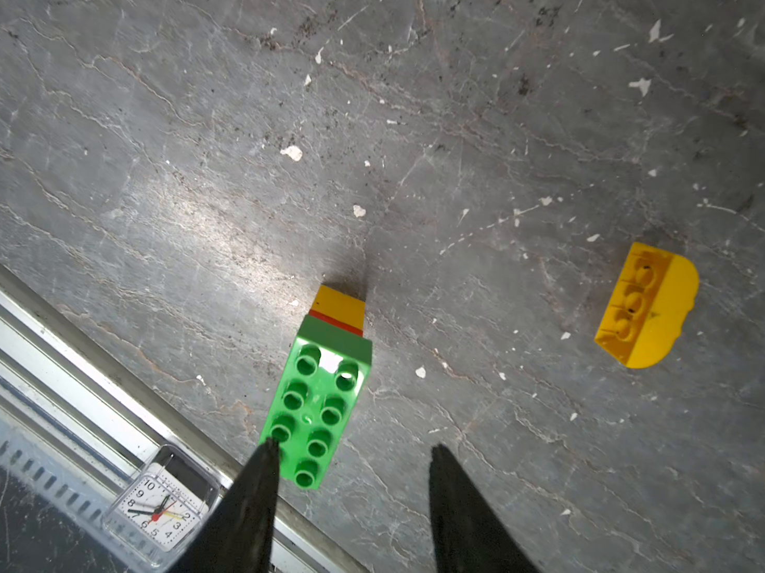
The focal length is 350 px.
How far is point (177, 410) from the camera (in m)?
0.261
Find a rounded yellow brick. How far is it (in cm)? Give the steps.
Position in the image: (647, 305)
Edge pixels: (626, 366), (672, 253)
Apparent span = √((672 − 626)² + (366 − 253)²) = 122 px
Actual span ≈ 6.4 cm
Distance = focal length × actual span ÷ apparent span = 350 × 6.4 ÷ 122 = 18.4 cm
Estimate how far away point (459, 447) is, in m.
0.256
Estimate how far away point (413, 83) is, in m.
0.198
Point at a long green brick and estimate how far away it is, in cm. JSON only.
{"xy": [316, 414], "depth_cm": 14.4}
